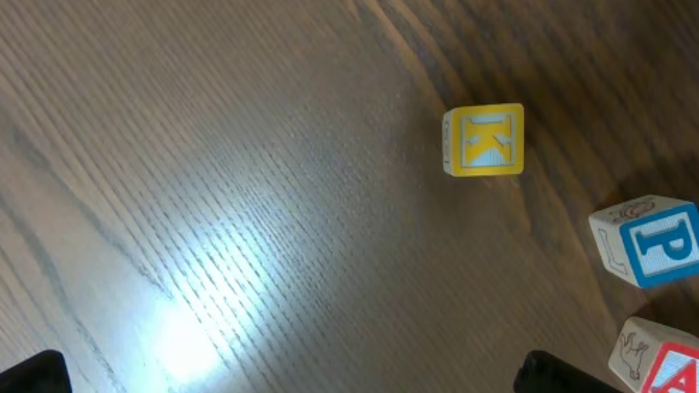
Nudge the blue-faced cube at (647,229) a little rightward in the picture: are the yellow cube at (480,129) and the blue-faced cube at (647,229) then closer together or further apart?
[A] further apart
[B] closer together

[A]

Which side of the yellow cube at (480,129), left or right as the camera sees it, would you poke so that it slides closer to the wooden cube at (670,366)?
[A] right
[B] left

[B]

